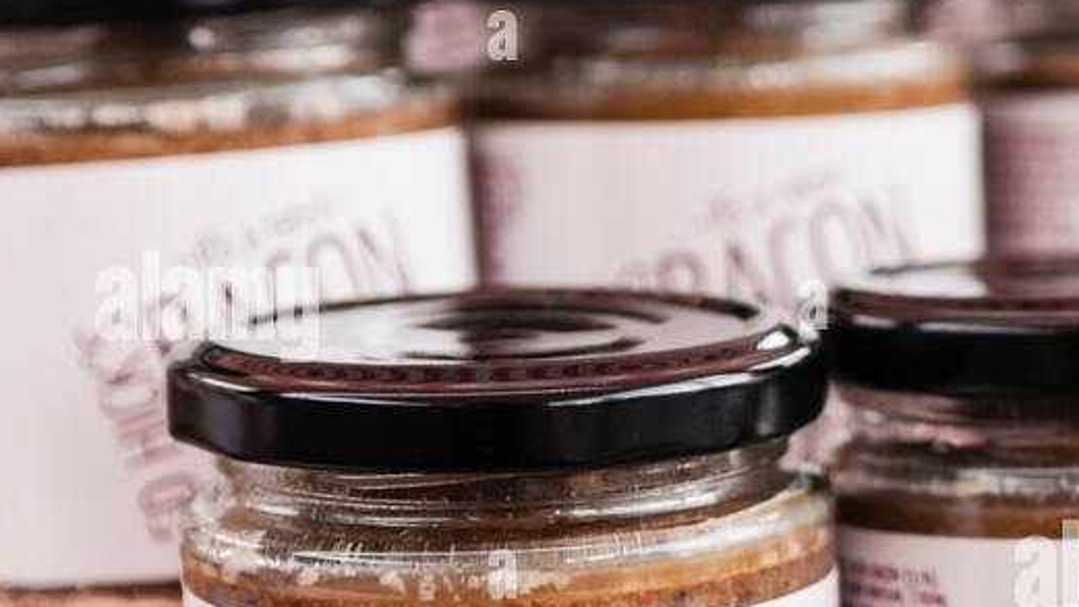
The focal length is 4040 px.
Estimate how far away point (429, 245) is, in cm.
47.5
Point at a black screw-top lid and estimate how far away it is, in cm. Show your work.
Position in the image: (504, 386)
Opposite edges: (168, 402), (821, 369)
Span in pixels = √((821 - 168)² + (402 - 369)²) = 654 px
Real span ≈ 6.6 cm
Distance = focal length × real span / span in pixels = 4040 × 6.6 / 654 = 40.8 cm
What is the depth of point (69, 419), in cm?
45.8
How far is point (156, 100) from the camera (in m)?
0.450
